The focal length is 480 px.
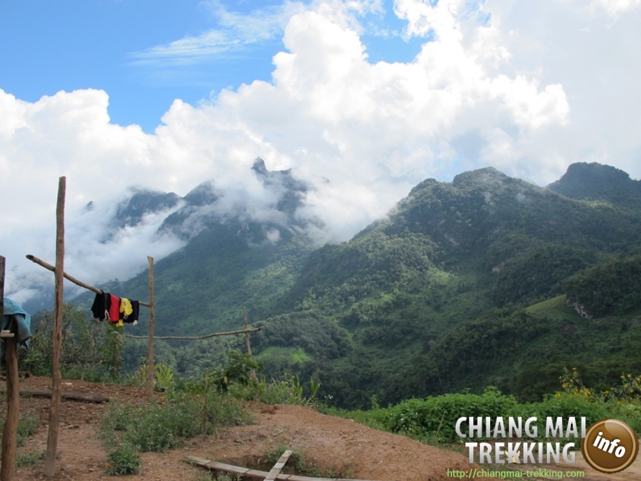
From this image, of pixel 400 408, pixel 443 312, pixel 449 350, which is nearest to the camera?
pixel 400 408

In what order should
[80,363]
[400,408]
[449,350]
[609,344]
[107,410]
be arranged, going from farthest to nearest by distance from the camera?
1. [449,350]
2. [609,344]
3. [80,363]
4. [400,408]
5. [107,410]

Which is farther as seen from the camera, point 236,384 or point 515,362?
point 515,362

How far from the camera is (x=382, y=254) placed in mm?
75504

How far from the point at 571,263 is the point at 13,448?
5687 cm

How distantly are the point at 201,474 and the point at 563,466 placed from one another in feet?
13.7

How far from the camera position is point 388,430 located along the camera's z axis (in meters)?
7.47

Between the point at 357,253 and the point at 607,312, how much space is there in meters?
43.5

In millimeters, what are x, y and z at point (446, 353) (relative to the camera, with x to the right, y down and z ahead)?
(10158, 9163, 38892)

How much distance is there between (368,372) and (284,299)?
3335cm

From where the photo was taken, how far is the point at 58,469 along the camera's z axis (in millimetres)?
4378

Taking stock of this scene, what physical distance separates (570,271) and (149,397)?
53.0m

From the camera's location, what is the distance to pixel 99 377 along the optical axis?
372 inches

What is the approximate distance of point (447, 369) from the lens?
38.0 metres

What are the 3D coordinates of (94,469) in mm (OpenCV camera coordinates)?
(-2143, 2166, 4540)

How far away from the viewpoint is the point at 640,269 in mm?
38400

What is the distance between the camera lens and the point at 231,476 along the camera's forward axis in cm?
494

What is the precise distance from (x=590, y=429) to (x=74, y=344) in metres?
9.82

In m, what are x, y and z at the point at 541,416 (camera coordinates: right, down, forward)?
(3.32, 2.65, 7.27)

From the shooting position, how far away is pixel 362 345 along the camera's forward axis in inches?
2194

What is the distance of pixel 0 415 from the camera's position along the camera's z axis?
6116 millimetres

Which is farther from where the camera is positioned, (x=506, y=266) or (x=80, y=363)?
(x=506, y=266)
